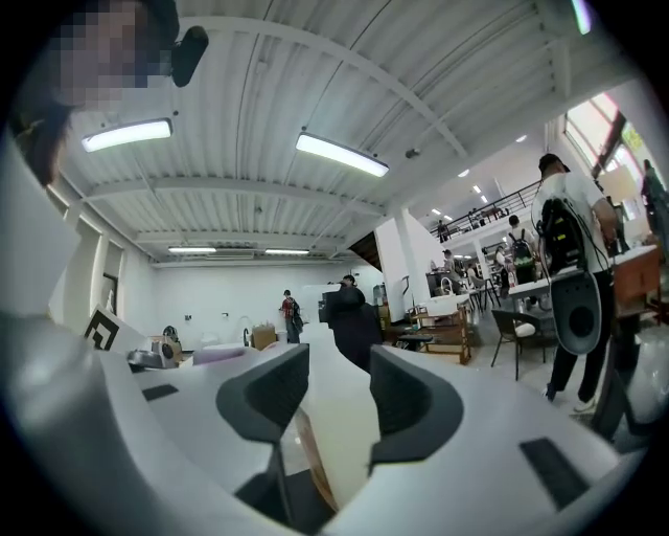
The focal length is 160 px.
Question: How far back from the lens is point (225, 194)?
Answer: 216.1 centimeters

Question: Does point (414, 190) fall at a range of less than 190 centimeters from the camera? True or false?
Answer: False

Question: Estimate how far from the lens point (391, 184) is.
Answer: 266.1 centimeters

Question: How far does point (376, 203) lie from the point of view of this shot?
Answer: 325.9 centimeters

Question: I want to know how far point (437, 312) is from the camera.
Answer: 173.5 centimeters

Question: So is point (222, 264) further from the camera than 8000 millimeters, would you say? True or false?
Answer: False

